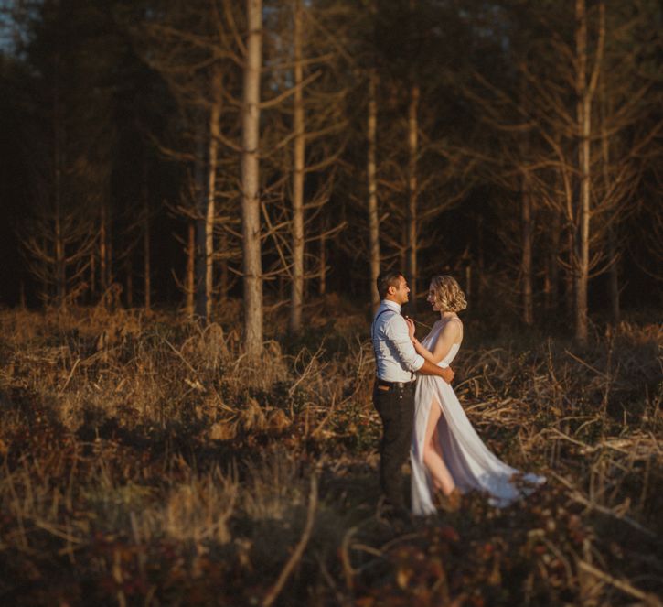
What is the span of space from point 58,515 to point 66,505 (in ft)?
0.46

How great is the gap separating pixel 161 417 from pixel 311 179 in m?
20.7

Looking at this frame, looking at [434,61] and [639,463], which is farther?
[434,61]

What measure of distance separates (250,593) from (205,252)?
11.9m

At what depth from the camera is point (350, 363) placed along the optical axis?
381 inches

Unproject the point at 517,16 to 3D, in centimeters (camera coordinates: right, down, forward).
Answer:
(349, -539, 1459)

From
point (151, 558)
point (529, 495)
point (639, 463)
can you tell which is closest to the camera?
point (151, 558)

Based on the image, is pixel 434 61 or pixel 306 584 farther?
pixel 434 61

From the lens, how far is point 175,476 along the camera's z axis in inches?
225

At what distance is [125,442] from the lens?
6.94m

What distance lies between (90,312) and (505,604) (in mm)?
12305

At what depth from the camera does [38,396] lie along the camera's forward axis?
7969mm

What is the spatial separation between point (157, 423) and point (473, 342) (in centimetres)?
712

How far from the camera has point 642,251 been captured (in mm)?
22453

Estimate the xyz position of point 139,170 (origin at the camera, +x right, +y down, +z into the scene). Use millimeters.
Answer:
(-6225, -4298, 25172)

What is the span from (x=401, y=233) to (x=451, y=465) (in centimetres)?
1631

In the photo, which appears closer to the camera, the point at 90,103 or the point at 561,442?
the point at 561,442

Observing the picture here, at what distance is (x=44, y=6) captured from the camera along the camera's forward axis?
2033cm

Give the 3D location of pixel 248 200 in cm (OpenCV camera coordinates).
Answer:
(-108, -133, 1003)

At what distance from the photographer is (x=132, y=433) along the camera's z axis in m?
7.12

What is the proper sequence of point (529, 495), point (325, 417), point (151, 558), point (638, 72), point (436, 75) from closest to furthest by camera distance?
point (151, 558) → point (529, 495) → point (325, 417) → point (638, 72) → point (436, 75)

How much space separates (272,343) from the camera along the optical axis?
10.3 m

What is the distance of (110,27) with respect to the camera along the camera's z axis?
2081 centimetres
